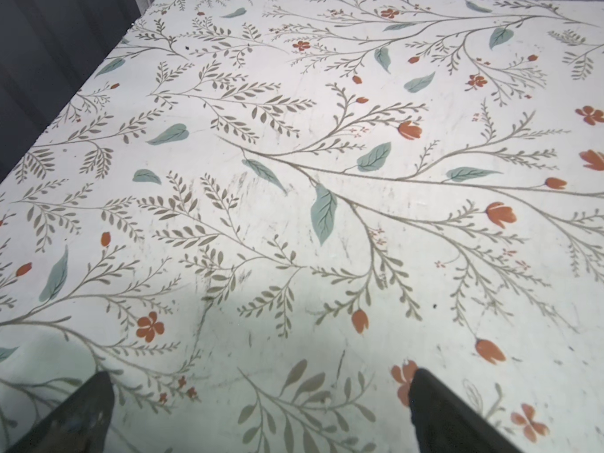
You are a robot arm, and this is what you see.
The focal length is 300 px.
- distance from the surface at (408, 349) to the surface at (419, 149)?
- 12.1 centimeters.
- Say whether the surface at (419, 149) sits closer to the lens than the surface at (169, 364) does. Reply YES or NO.
- NO.
- Could you figure out which of the surface at (338, 175) and the surface at (408, 349) is farther away?
- The surface at (338, 175).
- Distance of the surface at (352, 323) from the lens?
- 15.3 centimeters.
